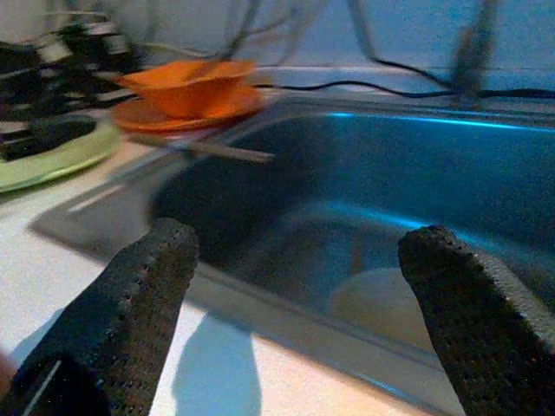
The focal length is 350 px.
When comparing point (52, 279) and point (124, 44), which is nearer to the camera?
point (52, 279)

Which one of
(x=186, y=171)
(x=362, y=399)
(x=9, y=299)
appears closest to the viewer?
(x=362, y=399)

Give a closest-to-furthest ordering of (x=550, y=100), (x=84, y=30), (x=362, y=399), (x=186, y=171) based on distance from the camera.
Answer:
(x=362, y=399) < (x=186, y=171) < (x=550, y=100) < (x=84, y=30)

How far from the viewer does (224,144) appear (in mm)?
421

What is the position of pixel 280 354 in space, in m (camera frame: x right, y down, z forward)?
(0.002, 0.070, 0.159)

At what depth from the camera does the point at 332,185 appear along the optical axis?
52.5cm

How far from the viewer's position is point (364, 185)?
1.670ft

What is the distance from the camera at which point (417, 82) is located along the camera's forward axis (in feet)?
1.613

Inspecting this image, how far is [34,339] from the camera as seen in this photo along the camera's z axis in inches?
7.16

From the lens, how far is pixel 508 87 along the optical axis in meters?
0.452

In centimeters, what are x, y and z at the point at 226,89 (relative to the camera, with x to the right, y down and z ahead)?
(-6.8, -15.4, 47.6)

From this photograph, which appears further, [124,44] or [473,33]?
[124,44]

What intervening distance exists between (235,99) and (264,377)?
423 millimetres

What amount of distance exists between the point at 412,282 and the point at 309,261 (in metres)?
0.391

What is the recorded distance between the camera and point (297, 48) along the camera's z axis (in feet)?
1.884

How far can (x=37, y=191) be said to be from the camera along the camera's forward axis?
0.332m

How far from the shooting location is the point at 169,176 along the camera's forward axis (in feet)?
1.146

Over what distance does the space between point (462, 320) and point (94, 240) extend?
24.7 centimetres

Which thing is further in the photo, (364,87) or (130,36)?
(130,36)

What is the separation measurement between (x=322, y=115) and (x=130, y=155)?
0.259 metres

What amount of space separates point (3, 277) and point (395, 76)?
0.507m

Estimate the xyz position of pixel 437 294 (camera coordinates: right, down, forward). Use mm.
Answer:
(39, 22, 84)

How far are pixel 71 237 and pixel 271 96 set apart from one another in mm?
398
